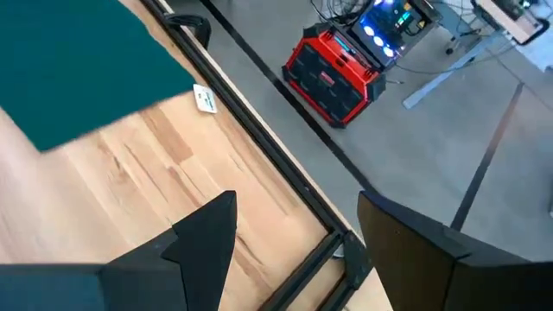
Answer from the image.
- Is the spot at pixel x=107, y=88 nearer the camera than the spot at pixel x=486, y=168, or is it the reverse?
- the spot at pixel x=107, y=88
- Is the spot at pixel x=433, y=136 nearer the camera than the spot at pixel x=86, y=212, or is it the reverse?
- the spot at pixel x=86, y=212
- Is the spot at pixel x=447, y=106 nearer the camera than the spot at pixel x=314, y=107, or is it the reverse?
- the spot at pixel x=314, y=107
